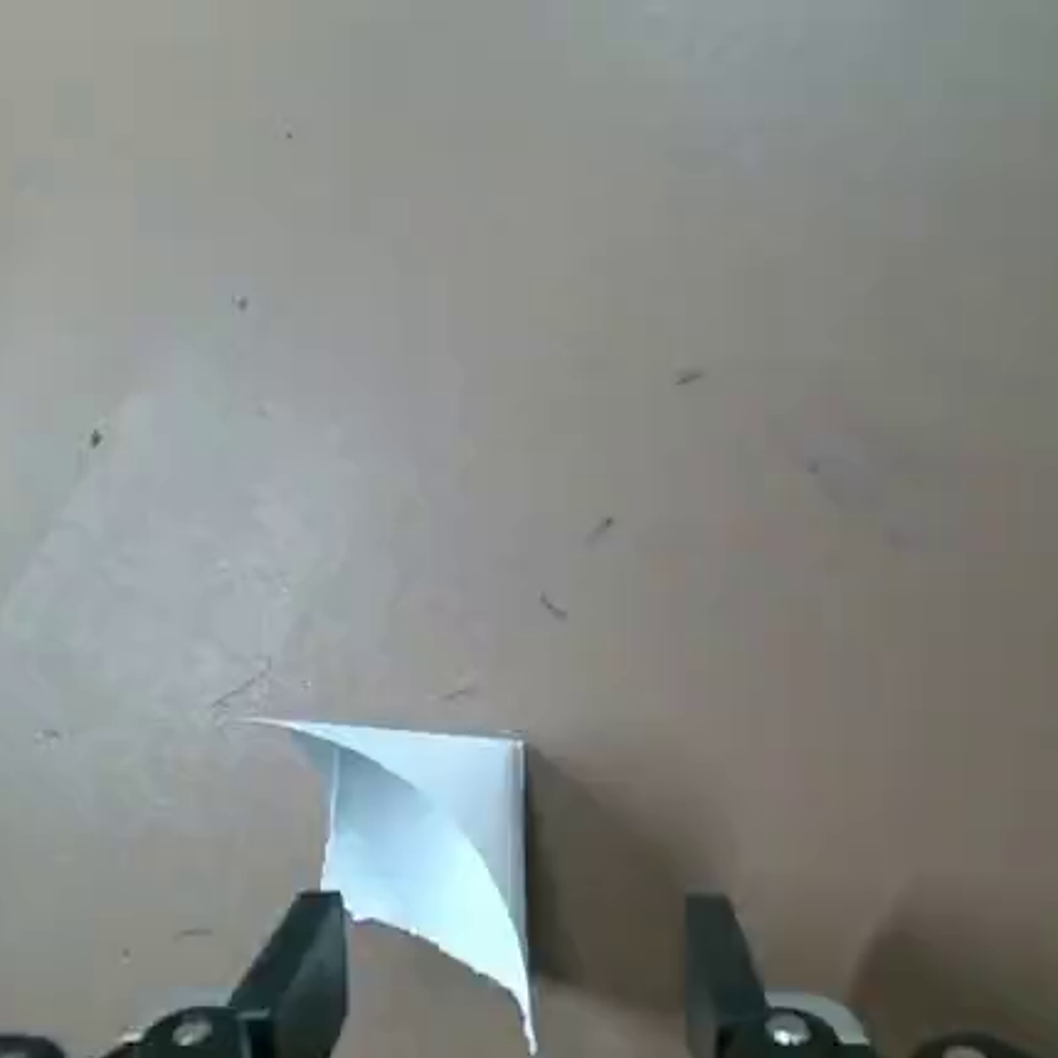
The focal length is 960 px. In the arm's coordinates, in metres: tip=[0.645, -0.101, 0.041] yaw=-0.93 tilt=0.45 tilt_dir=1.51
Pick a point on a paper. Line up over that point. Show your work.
Paper: pixel (464, 889)
Going straight down, the gripper lands at: (588, 901)
Offset right in the picture ≈ -0.022 m
Offset up in the picture ≈ 0.003 m
Picture right, in the arm's axes = (cos(yaw), sin(yaw)) = (cos(-0.93), sin(-0.93)) = (0.598, -0.802)
Picture up, in the arm's axes = (-sin(yaw), cos(yaw)) = (0.802, 0.598)
Move = offset right × picture right + offset up × picture up = -0.022 × (0.598, -0.802) + 0.003 × (0.802, 0.598) = (-0.011, 0.019) m
Target = tip + move = (0.645, -0.101) + (-0.011, 0.019) = (0.634, -0.082) m
Length of the move = √((-0.011)² + 0.019²) = 0.022 m
Lined up to begin with (within 0.02 m)? 0.022 ≥ 0.02, so no
